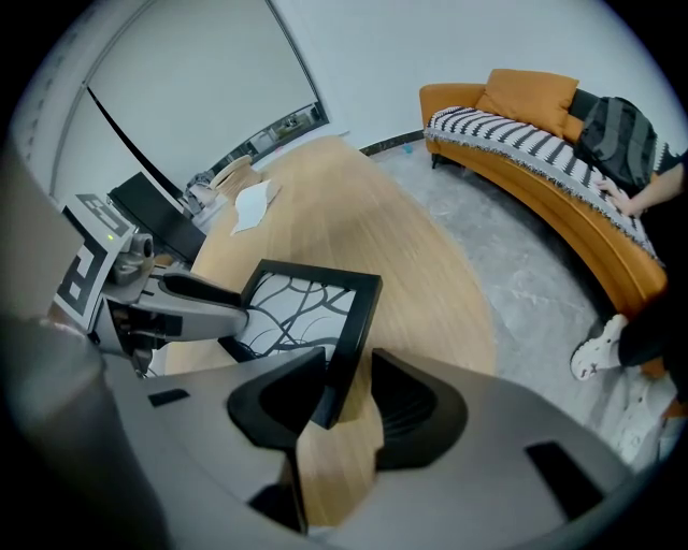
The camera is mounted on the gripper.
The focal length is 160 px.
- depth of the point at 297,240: 202 mm
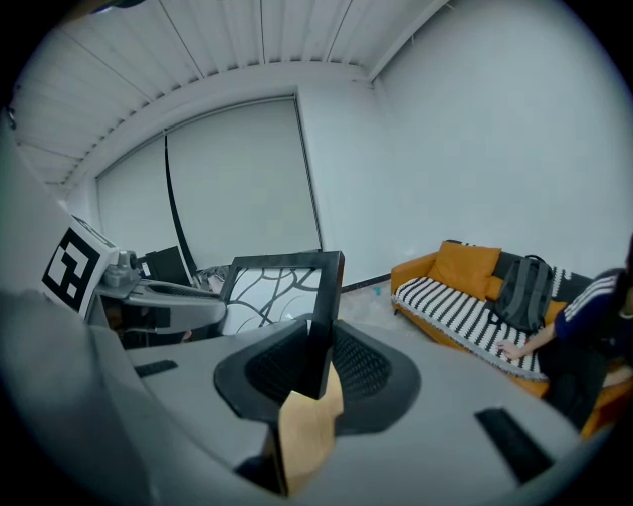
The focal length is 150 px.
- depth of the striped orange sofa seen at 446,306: 746 mm
